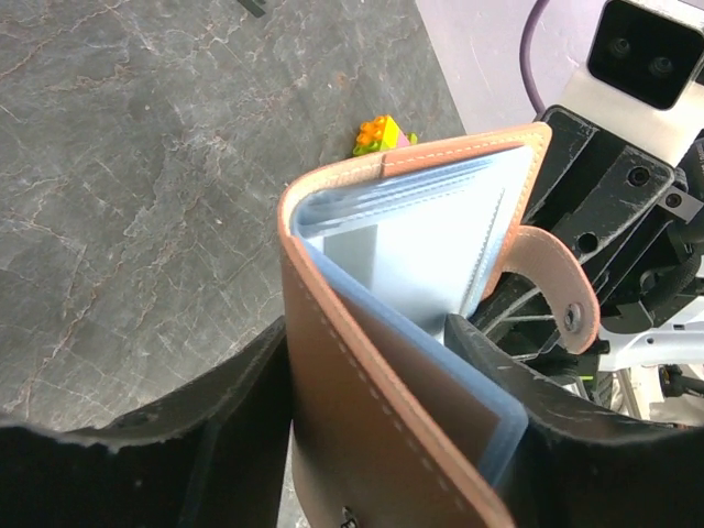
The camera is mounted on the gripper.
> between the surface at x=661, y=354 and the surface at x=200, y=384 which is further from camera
The surface at x=661, y=354
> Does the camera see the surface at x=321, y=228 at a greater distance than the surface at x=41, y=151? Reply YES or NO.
NO
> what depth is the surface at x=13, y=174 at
217 millimeters
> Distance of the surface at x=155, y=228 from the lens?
267 millimeters
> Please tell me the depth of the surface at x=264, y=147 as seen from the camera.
345 millimeters
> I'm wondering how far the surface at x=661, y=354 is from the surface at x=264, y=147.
379 millimeters
